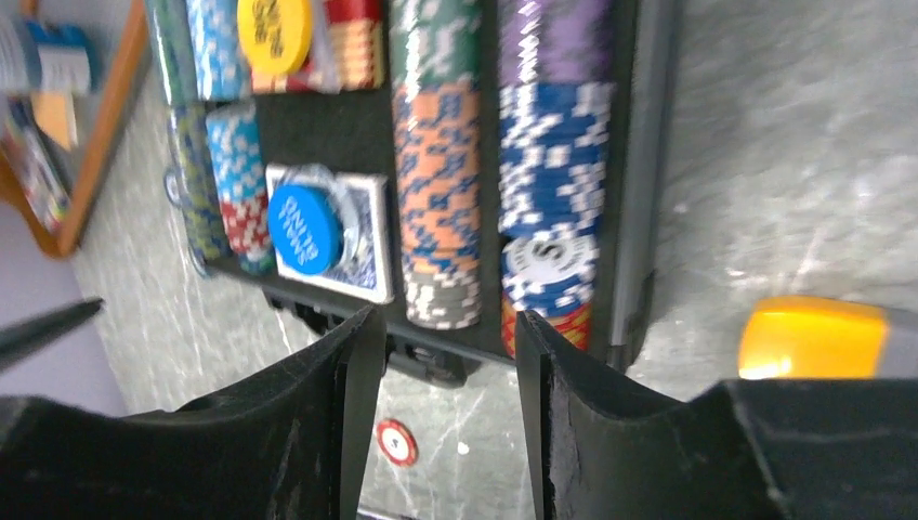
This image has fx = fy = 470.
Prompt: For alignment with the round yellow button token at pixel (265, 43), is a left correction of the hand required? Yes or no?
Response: Yes.

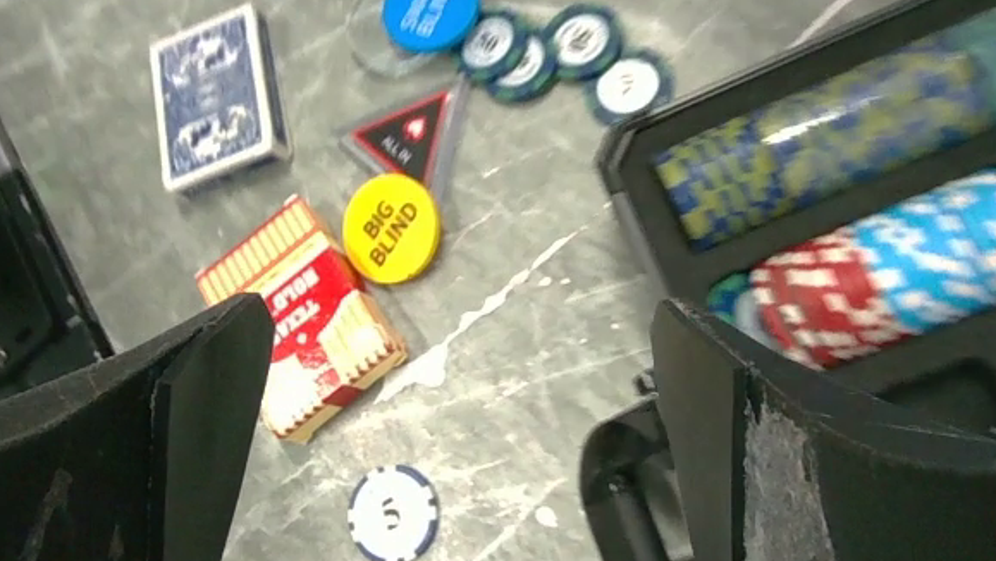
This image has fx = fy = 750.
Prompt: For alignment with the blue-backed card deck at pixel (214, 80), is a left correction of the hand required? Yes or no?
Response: Yes.

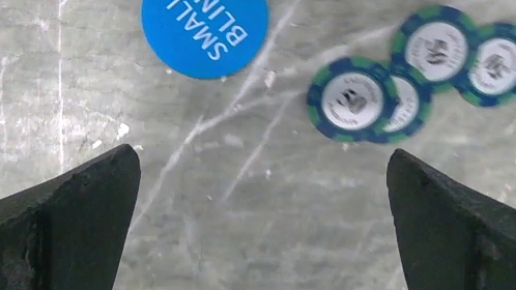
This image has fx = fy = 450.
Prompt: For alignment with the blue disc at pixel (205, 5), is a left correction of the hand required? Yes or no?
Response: Yes.

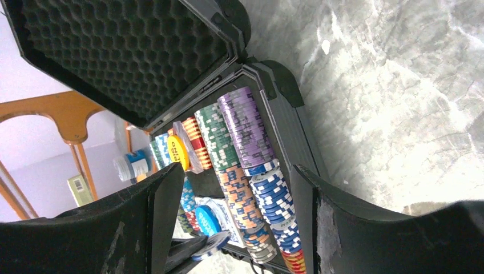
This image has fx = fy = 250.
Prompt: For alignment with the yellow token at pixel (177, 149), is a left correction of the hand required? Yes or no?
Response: Yes.

